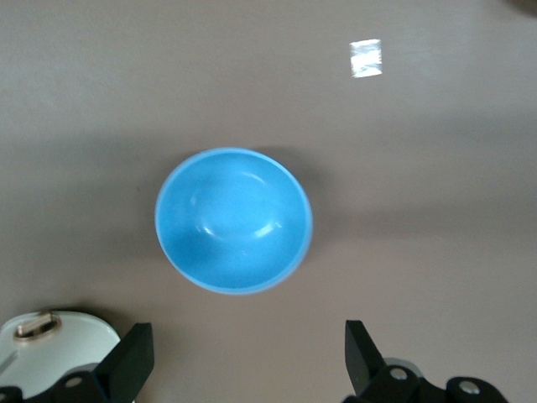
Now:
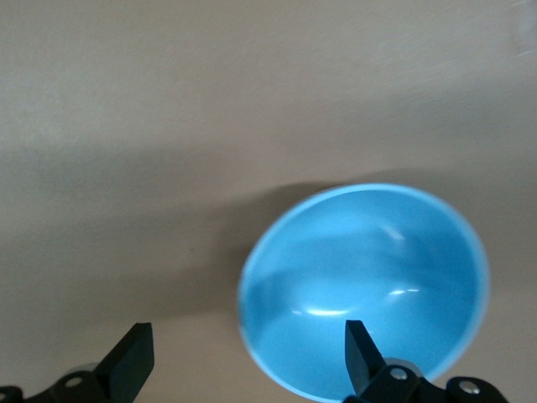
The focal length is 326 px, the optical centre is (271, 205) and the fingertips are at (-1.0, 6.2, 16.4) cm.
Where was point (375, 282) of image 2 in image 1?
[251, 219]
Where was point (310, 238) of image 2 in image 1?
[207, 179]
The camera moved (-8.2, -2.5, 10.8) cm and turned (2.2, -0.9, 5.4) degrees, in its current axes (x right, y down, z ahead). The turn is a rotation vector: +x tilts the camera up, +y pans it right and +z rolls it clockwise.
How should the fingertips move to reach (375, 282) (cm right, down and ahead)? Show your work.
Same point in image 1: (251, 219)
Lens distortion: small
Corrected for the turn = (251, 219) rotated by (-2.2, 0.9, -5.4) degrees = (258, 233)
Parallax in x = 258 - 375 = -117 px
Pixels from centre = 258 - 271 = -13 px
Depth = (focal length * move right - pixels from centre * move ahead) / parallax = (326 * (-8.2) - (-13) * 10.8) / (-117) = (-2673.2 - (-140.4)) / (-117) = -2532.8 / (-117) = 21.6 cm
Right of the camera = (x - centre x) * depth / focal length = (375 - 271) * 21.6 / 326 = 6.9 cm
Down from the camera = (y - centre y) * depth / focal length = (282 - 205) * 21.6 / 326 = 5.1 cm
From the fingertips = (right, down, depth) - fingertips = (6.9, 5.1, 21.6) - (-1.0, 6.2, 16.4) = (7.9, -1.1, 5.2) cm
Between the fingers? no
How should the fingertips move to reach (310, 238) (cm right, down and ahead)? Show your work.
Same point in image 1: (207, 179)
Lens distortion: small
Corrected for the turn = (207, 179) rotated by (-2.2, 0.9, -5.4) degrees = (211, 197)
Parallax in x = 211 - 310 = -99 px
Pixels from centre = 211 - 271 = -60 px
Depth = (focal length * move right - pixels from centre * move ahead) / parallax = (326 * (-8.2) - (-60) * 10.8) / (-99) = (-2673.2 - (-648)) / (-99) = -2025.2 / (-99) = 20.5 cm
Right of the camera = (x - centre x) * depth / focal length = (310 - 271) * 20.5 / 326 = 2.5 cm
Down from the camera = (y - centre y) * depth / focal length = (238 - 205) * 20.5 / 326 = 2.1 cm
From the fingertips = (right, down, depth) - fingertips = (2.5, 2.1, 20.5) - (-1.0, 6.2, 16.4) = (3.5, -4.1, 4.1) cm
Between the fingers? no
